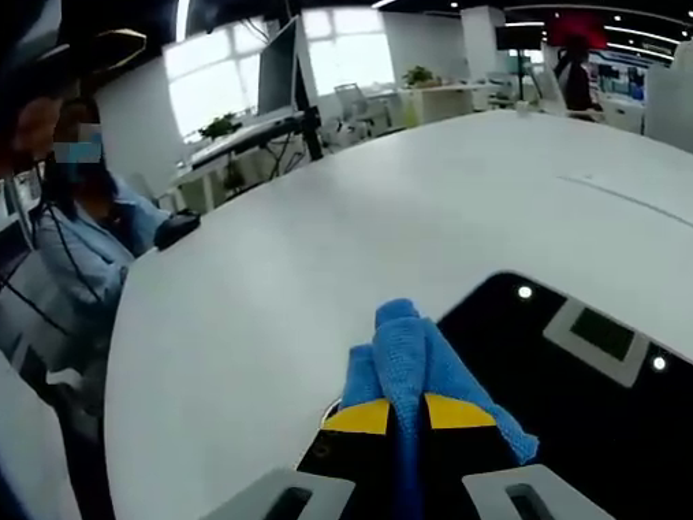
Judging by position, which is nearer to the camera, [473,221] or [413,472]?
[413,472]

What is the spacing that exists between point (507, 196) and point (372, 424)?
0.933ft

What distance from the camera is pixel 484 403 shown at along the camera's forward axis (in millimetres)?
100

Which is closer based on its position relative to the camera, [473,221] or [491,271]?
[491,271]

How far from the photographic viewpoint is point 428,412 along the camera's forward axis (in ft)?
0.274

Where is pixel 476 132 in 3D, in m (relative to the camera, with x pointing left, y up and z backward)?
(-0.283, 0.296, -0.563)

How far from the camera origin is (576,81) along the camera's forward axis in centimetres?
117.5

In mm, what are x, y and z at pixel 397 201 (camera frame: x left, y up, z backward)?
(-56, 66, -321)

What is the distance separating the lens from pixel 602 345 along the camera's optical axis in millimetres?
104

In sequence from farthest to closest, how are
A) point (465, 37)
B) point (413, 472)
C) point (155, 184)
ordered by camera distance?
1. point (465, 37)
2. point (155, 184)
3. point (413, 472)

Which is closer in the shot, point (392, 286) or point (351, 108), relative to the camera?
point (392, 286)

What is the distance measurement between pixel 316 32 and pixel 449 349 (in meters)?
5.506

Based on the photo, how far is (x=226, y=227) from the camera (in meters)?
0.410

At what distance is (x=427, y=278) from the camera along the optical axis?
0.201 metres

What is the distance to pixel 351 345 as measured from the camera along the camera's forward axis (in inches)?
6.66

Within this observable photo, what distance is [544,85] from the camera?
1.350 metres

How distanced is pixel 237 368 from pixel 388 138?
61.3 cm

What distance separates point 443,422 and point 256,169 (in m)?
3.642

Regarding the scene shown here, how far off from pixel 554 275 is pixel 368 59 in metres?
5.611

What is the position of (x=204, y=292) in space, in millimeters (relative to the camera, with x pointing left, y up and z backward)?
(148, -31, -273)

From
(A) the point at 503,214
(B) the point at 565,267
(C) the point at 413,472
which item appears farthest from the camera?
(A) the point at 503,214

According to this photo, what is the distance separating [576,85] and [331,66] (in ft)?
13.591

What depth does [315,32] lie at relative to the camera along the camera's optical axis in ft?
12.650
